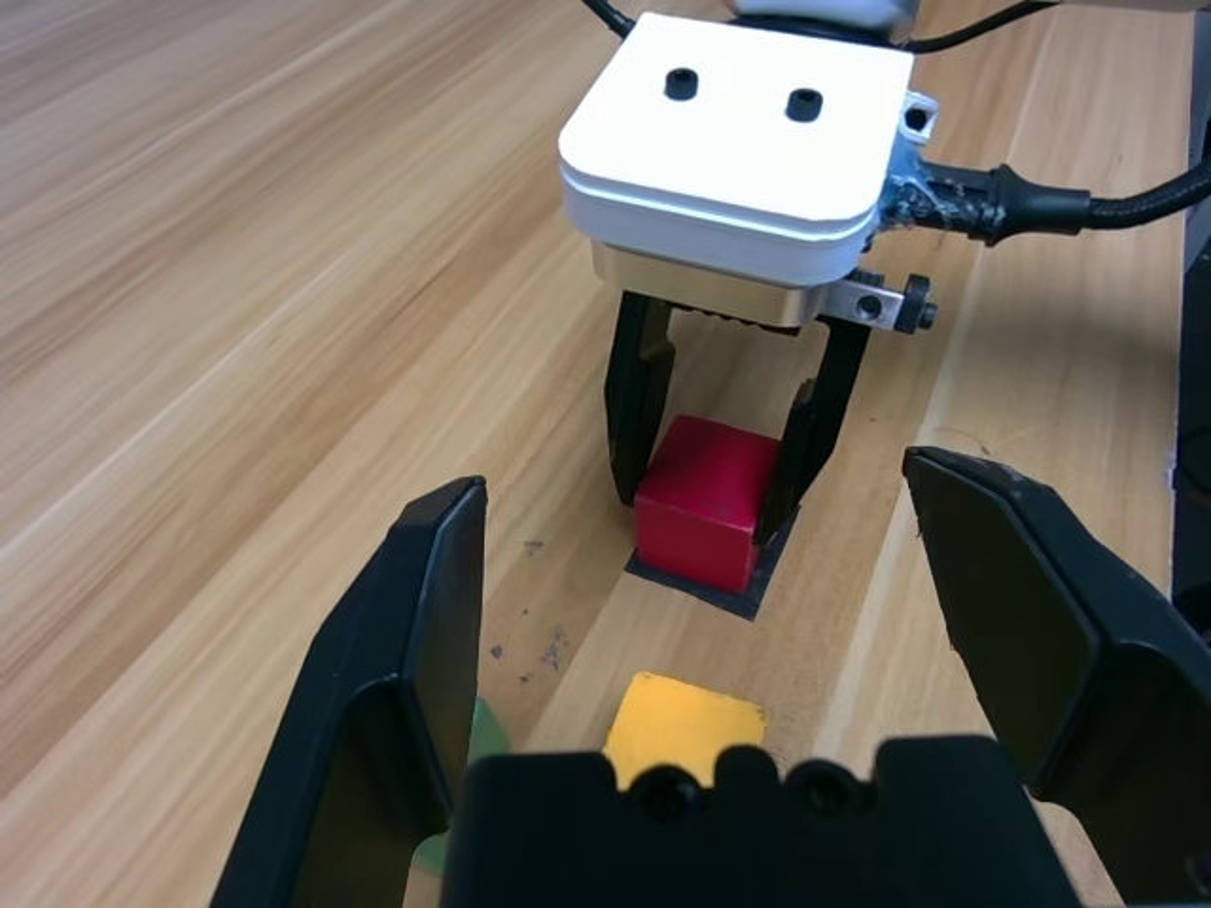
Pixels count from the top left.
How far should the jaws open to grab the red block @ 708,498? I'd put it at 4.1 cm.
